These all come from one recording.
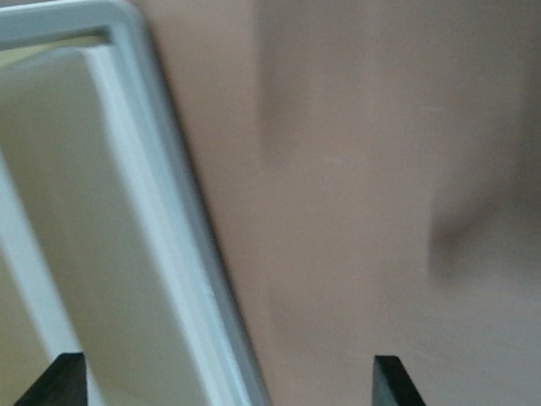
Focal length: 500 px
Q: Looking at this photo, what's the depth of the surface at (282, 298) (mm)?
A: roughly 242mm
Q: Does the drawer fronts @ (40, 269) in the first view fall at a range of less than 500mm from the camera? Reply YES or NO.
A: YES
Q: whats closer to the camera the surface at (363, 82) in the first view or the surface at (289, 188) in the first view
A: the surface at (363, 82) in the first view
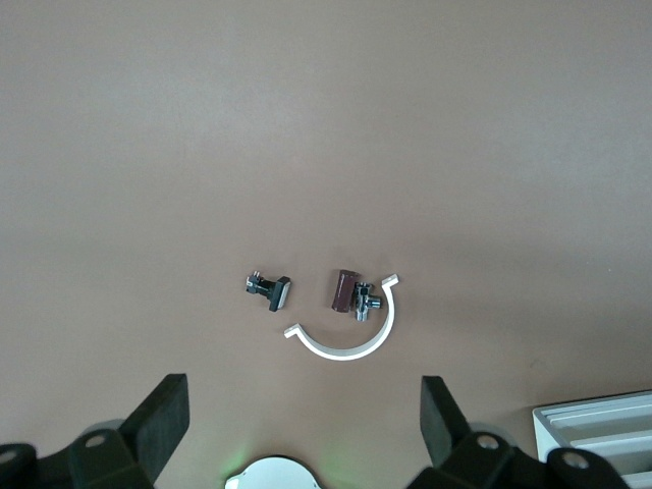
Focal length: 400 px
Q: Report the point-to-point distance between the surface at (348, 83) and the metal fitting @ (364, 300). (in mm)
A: roughly 320mm
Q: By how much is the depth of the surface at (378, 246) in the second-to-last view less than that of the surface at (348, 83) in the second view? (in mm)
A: 374mm
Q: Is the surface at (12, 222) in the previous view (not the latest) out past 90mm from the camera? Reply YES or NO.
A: YES
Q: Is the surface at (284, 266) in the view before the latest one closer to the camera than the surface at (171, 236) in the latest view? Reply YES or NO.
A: YES
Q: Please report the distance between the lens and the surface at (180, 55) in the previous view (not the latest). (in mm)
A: roughly 232mm
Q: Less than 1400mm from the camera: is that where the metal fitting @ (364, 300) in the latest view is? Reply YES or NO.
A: YES
